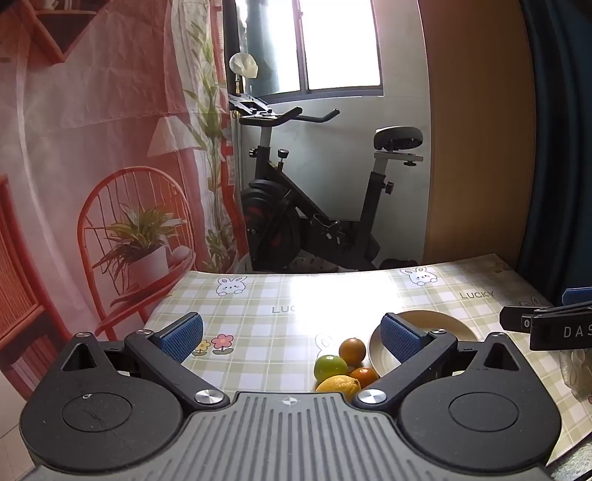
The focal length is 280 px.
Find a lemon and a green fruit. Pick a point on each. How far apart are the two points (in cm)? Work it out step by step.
Lemon: pixel (346, 384), depth ≈ 31.1 cm
Green fruit: pixel (328, 366), depth ≈ 36.4 cm
Gap in the image plane ≈ 1.7 cm
Depth gap = 36.4 - 31.1 = 5.3 cm
Distance = sqrt(gap in the image plane^2 + depth gap^2) = sqrt(1.7^2 + 5.3^2) = 5.6 cm
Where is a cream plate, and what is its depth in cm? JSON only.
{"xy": [383, 361], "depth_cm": 39.3}
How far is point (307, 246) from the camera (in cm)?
142.8
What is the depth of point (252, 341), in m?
0.478
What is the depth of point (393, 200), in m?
1.454
